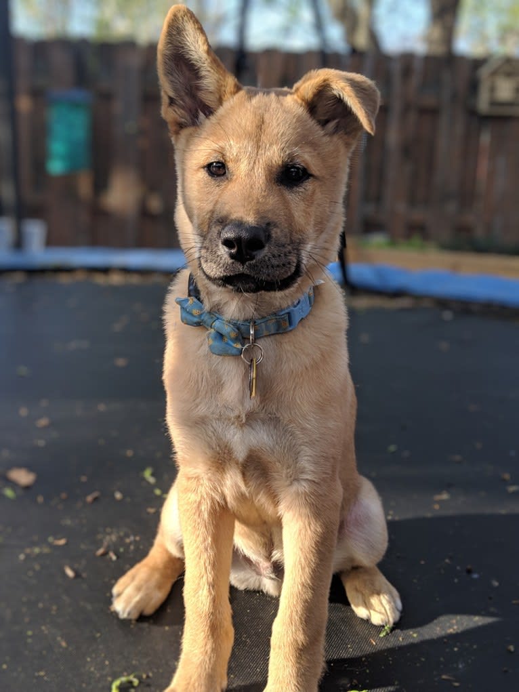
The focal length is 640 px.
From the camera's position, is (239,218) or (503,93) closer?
(239,218)

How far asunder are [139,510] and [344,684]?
1.09m

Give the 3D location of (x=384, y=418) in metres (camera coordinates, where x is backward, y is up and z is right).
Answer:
(-3.43, -0.39, 0.67)

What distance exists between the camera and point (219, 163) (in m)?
1.70

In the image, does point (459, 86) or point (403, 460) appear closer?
point (403, 460)

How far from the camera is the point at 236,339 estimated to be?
1683mm

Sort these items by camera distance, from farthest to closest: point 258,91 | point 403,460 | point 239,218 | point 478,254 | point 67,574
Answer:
point 478,254 → point 403,460 → point 67,574 → point 258,91 → point 239,218

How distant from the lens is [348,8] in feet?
32.6

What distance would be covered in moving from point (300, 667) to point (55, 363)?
2.96 meters

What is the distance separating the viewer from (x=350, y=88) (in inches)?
65.7

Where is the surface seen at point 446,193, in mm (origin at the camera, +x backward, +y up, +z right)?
(-7949, 1891, 2324)

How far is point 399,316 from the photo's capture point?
5.54 m

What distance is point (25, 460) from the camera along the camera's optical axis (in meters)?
2.84

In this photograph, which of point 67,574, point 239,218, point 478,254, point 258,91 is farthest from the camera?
point 478,254

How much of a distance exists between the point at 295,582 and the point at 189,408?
20.3 inches

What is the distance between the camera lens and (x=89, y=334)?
4754mm

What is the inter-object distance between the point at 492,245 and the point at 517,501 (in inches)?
203

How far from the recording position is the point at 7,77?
679cm

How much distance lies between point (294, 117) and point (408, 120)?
21.7 ft

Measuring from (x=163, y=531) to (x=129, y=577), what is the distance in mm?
177

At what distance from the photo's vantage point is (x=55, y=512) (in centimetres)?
246

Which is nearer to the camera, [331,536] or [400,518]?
[331,536]

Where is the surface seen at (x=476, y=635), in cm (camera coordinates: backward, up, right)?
(-187, -84, 63)
